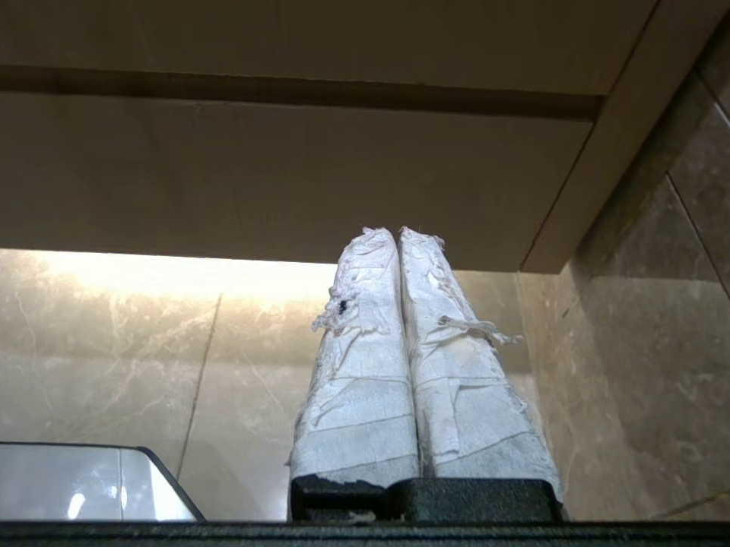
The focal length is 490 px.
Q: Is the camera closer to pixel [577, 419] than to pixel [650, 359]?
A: nope
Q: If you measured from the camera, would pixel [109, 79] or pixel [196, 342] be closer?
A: pixel [109, 79]
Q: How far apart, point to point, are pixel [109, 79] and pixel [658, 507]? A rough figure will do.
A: 720 millimetres
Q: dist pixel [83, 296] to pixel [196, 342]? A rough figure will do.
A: 247 millimetres
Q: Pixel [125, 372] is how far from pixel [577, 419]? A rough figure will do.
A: 721 millimetres
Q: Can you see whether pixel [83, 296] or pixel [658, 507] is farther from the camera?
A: pixel [83, 296]
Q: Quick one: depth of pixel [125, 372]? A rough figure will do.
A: 816 millimetres
